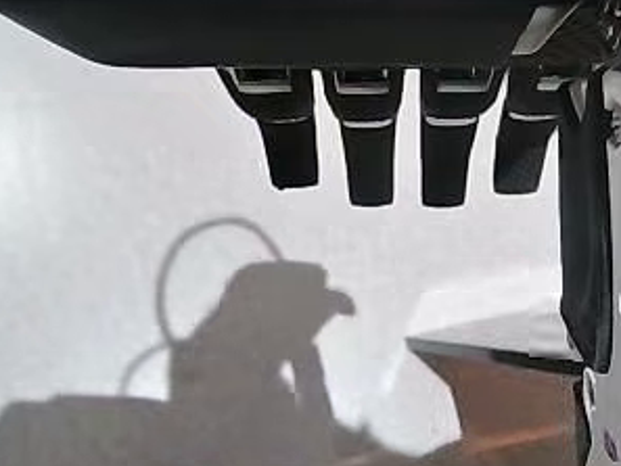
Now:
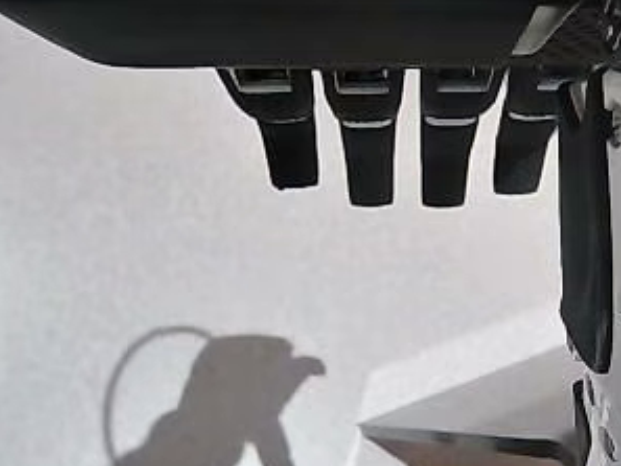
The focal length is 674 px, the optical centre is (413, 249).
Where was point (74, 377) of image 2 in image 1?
[125, 243]
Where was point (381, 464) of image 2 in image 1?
[423, 380]
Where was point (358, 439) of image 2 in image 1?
[403, 352]
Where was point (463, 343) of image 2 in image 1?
[525, 270]
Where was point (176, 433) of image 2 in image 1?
[220, 315]
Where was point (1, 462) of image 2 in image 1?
[45, 317]
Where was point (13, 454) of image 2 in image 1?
[58, 310]
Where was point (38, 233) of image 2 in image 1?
[104, 92]
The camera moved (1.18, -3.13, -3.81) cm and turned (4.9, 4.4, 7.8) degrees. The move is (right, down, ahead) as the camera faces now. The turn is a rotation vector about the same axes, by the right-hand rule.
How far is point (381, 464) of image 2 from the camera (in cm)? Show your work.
Match in image 1: (423, 380)
Lens distortion: small
Corrected for the turn = (423, 380) rotated by (-4.9, -4.4, -7.8) degrees = (393, 442)
Shift in y = 442 - 464 = -22 px
Pixels from centre = 442 - 249 = 193 px
Depth = (focal length * move down - pixels from centre * move ahead) / shift = (674 * (-3.13) - 193 * (-3.81)) / (-22) = (-2109.62 - (-735.33)) / (-22) = -1374.29 / (-22) = 62.5 cm
